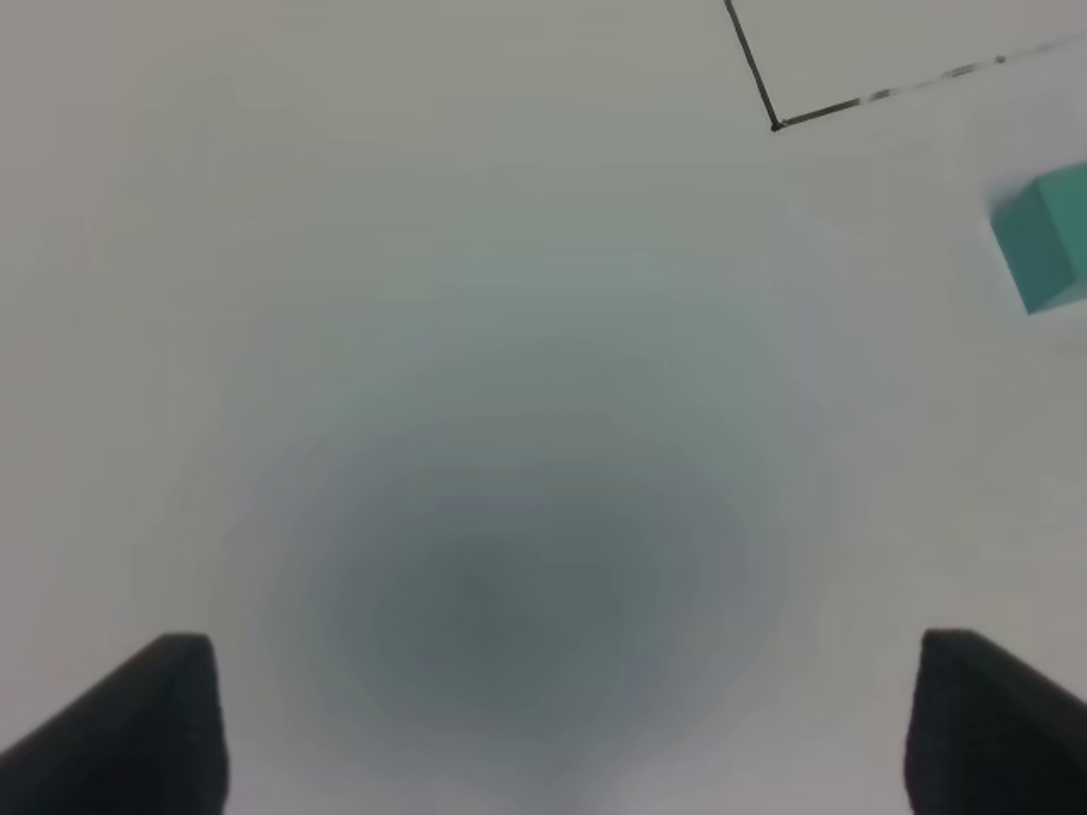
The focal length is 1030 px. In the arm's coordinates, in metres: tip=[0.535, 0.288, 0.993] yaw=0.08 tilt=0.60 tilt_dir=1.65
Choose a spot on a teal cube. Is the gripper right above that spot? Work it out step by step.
Teal cube: pixel (1040, 228)
Going straight down, the gripper lands at: (559, 637)
Error right in the picture ≈ 0.173 m
Error up in the picture ≈ 0.143 m
Picture right, in the arm's axes = (cos(yaw), sin(yaw)) = (cos(0.08), sin(0.08)) = (0.997, 0.080)
Picture up, in the arm's axes = (-sin(yaw), cos(yaw)) = (-0.080, 0.997)
Move = error right × picture right + error up × picture up = 0.173 × (0.997, 0.080) + 0.143 × (-0.080, 0.997) = (0.161, 0.156) m
Target = tip + move = (0.535, 0.288) + (0.161, 0.156) = (0.696, 0.444) m
Distance to move = √(0.161² + 0.156²) = 0.224 m
Lined up (within 0.02 m)? 0.224 ≥ 0.02, so no
